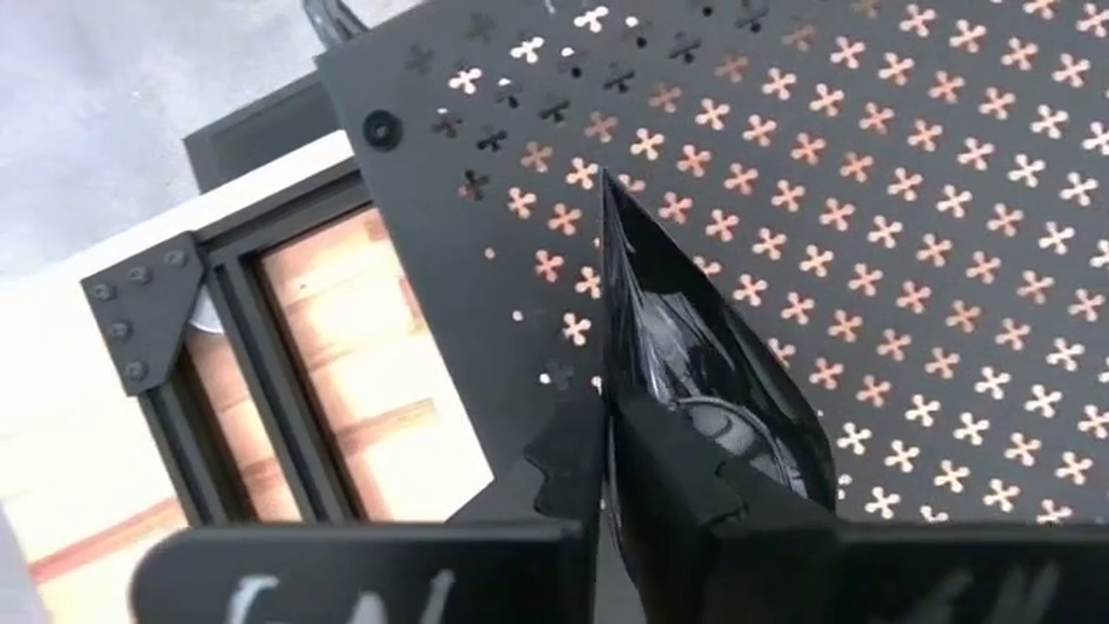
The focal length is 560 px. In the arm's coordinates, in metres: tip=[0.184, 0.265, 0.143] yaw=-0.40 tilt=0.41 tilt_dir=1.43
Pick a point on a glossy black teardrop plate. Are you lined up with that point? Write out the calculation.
Glossy black teardrop plate: at (683, 375)
Going straight down, the gripper lands at: (613, 403)
Error right in the picture ≈ 0.014 m
Error up in the picture ≈ 0.007 m
Picture right, in the arm's axes = (cos(yaw), sin(yaw)) = (cos(-0.40), sin(-0.40)) = (0.921, -0.389)
Picture up, in the arm's axes = (-sin(yaw), cos(yaw)) = (0.389, 0.921)
Move = error right × picture right + error up × picture up = 0.014 × (0.921, -0.389) + 0.007 × (0.389, 0.921) = (0.016, 0.001) m
Goal = tip + move = (0.184, 0.265) + (0.016, 0.001) = (0.200, 0.266) m
Distance to move = √(0.016² + 0.001²) = 0.016 m
Lined up (within 0.02 m)? 0.016 < 0.02, so yes
